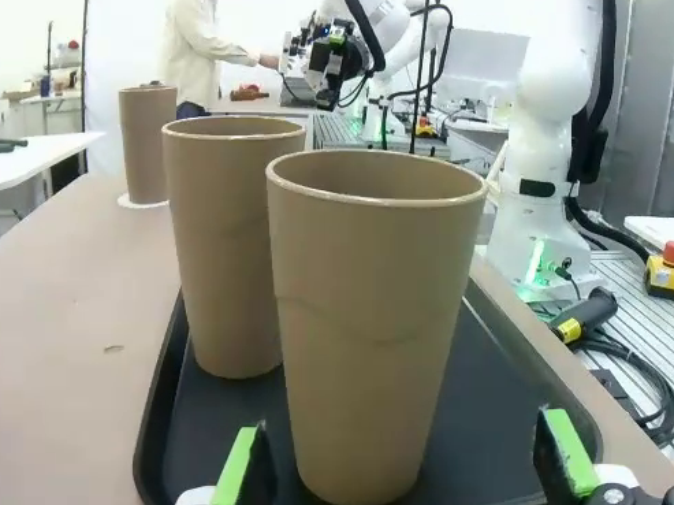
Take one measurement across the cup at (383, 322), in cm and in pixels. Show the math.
Real size ~ 16.7 cm
Edge pixels: (375, 150), (393, 500)
Size in the image = sqrt((393 - 375)**2 + (500 - 150)**2) = 350 px
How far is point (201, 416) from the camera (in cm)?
26.4
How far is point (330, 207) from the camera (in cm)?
15.5
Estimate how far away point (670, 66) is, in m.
2.595
